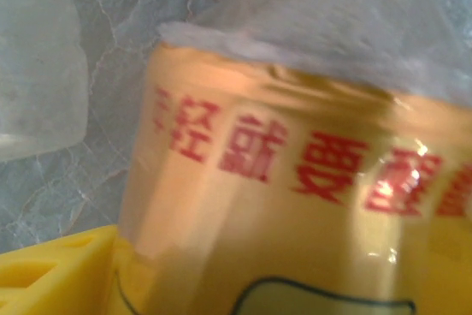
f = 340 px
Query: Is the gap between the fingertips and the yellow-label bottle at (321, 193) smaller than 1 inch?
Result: no
